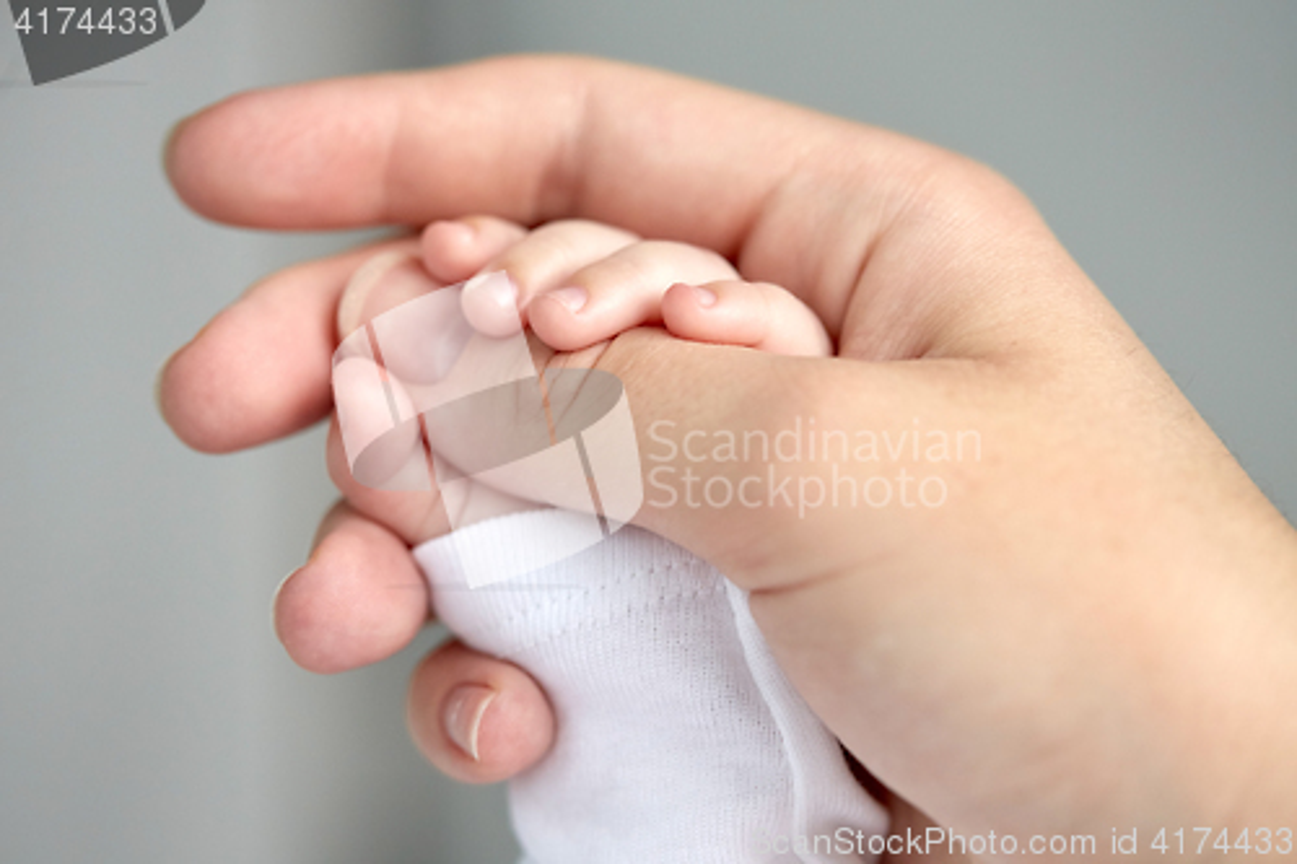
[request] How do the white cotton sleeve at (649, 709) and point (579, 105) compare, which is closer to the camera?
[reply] the white cotton sleeve at (649, 709)
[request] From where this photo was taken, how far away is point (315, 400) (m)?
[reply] approx. 0.177 m
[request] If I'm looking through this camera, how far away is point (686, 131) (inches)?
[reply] approx. 7.4 in
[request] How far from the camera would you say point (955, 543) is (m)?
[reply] approx. 0.123 m
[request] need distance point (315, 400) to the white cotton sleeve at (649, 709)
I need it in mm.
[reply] approx. 62 mm
